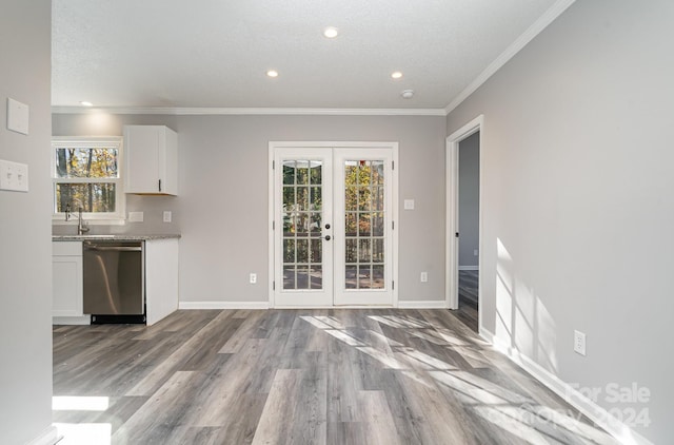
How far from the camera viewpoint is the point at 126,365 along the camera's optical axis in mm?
2416

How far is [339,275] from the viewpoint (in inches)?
159

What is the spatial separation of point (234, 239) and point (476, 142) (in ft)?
17.9

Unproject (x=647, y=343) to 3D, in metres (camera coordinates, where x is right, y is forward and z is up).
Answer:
(1.43, 1.49, -0.56)

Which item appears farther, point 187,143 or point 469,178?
point 469,178

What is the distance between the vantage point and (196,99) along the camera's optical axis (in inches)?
144

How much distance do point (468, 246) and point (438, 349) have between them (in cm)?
490

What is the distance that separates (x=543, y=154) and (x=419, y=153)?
1.90 m

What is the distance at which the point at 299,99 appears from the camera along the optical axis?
12.0 feet

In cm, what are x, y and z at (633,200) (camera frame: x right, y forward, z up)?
(142, 155, 10)

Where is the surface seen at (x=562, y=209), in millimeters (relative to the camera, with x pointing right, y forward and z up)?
(1408, 2016, 82)

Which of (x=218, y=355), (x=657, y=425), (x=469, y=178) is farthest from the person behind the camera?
(x=469, y=178)

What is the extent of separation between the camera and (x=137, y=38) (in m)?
2.42

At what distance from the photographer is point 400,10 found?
2084mm

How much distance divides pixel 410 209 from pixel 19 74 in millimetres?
3506

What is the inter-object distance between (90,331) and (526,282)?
3955mm

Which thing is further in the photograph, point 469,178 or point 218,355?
point 469,178

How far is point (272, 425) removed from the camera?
5.56 ft

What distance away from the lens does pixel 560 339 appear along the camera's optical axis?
2027 mm

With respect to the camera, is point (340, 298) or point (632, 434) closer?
point (632, 434)

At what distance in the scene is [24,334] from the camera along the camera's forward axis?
1.40 meters

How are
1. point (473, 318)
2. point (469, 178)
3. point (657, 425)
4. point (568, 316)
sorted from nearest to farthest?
point (657, 425) < point (568, 316) < point (473, 318) < point (469, 178)

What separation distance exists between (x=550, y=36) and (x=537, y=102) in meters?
0.41
